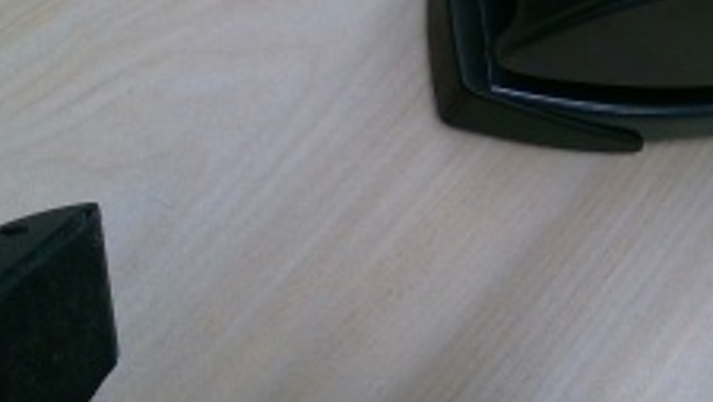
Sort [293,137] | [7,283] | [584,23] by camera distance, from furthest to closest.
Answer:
[293,137], [584,23], [7,283]

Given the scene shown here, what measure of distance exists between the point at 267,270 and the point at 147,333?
0.027 meters

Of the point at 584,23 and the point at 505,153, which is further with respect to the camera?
the point at 505,153

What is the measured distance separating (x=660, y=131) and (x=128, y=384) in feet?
0.435

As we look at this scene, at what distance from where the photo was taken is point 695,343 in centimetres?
15.1

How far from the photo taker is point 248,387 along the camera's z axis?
0.137 meters

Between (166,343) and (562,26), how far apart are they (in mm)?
100

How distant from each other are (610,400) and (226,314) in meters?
0.084

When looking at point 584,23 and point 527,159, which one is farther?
point 527,159

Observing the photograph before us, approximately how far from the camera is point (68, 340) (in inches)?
3.22

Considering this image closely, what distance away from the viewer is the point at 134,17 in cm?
16.8

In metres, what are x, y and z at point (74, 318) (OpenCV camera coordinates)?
(-0.033, 0.014, 0.083)

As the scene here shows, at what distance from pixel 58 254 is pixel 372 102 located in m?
0.099

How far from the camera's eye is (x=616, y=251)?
0.158 metres

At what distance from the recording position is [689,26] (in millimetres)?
131

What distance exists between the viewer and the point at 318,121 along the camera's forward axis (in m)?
0.163

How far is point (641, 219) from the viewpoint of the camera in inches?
6.39

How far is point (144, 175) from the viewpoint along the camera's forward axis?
15.2 centimetres

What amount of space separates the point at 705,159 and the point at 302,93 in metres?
0.103

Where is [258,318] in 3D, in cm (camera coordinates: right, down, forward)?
(-2.0, 2.4, 14.3)

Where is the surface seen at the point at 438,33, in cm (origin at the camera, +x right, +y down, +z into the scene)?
(2.0, -4.1, 16.8)

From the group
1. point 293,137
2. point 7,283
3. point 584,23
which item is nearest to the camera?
point 7,283
